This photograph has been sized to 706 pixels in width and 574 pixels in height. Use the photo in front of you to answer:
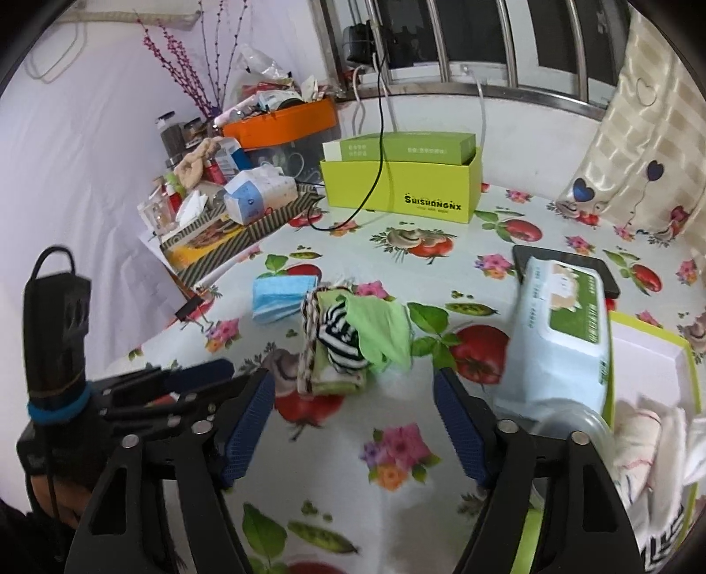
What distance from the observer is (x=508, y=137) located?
1.269 feet

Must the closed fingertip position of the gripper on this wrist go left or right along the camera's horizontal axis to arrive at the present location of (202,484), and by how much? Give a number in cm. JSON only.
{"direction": "left", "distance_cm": 4.0}

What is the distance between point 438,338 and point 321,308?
4.54 inches

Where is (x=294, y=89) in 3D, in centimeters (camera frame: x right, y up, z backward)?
(-14.0, 51.5, -50.5)

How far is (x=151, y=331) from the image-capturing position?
0.945 metres

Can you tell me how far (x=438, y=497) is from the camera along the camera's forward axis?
14.9 cm

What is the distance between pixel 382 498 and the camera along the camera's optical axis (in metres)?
0.157

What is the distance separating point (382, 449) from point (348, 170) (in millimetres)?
418

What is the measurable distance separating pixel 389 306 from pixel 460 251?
0.510ft

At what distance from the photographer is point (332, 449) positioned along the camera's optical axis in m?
0.192

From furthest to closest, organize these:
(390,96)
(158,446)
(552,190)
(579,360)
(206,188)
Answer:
(206,188)
(390,96)
(552,190)
(579,360)
(158,446)

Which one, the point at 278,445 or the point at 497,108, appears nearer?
the point at 278,445

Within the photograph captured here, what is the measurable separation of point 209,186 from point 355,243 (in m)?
0.506

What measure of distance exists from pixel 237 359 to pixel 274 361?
4.8cm

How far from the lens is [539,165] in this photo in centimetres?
38.1

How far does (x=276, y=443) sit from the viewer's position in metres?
0.201

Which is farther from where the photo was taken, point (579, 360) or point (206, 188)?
point (206, 188)

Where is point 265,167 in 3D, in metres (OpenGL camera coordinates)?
(-0.197, 0.303, -0.544)

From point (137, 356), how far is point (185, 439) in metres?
0.337

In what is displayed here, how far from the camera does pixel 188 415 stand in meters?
0.115

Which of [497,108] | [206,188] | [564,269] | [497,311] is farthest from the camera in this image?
[206,188]

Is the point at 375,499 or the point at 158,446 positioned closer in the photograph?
the point at 158,446

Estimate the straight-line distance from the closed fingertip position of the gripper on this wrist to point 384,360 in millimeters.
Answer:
105

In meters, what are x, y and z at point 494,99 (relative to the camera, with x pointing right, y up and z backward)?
(0.265, 0.375, -0.351)

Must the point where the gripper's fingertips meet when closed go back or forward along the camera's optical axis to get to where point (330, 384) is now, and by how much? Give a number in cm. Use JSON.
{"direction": "forward", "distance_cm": 7.7}

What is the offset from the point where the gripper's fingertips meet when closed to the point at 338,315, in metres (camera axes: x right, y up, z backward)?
(-0.012, 0.024, -0.089)

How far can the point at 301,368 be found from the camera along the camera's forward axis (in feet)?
0.735
